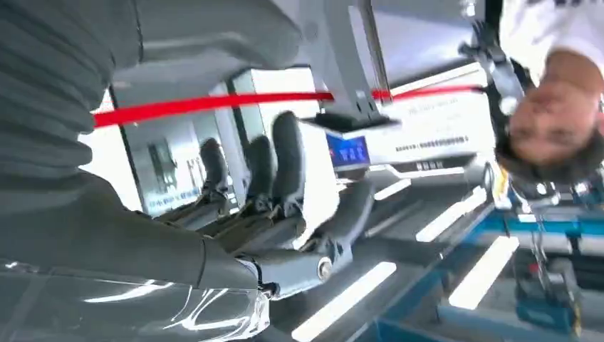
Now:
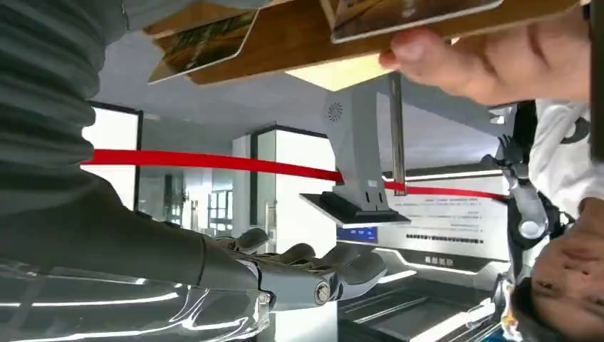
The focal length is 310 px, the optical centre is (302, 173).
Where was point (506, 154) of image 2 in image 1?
[480, 39]
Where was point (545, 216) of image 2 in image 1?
[521, 89]
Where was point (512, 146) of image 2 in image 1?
[485, 29]
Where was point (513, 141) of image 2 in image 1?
[485, 25]
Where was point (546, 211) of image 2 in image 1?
[522, 84]
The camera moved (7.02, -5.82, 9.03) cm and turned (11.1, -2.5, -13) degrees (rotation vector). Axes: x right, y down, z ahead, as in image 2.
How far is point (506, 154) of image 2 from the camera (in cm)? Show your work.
Same point in image 1: (480, 39)
Lens distortion: small
Corrected for the turn = (480, 39) rotated by (-11.1, 2.5, 13) degrees = (508, 145)
Parallax in y = 145 - 154 = -9 px, too small to triangulate
Depth by eye ≈ 157.5 cm
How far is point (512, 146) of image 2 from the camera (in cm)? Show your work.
Same point in image 1: (485, 29)
Lens distortion: small
Corrected for the turn = (485, 29) rotated by (-11.1, 2.5, 13) degrees = (513, 137)
Parallax in y = 137 - 146 = -9 px, too small to triangulate
Depth by eye ≈ 157.7 cm
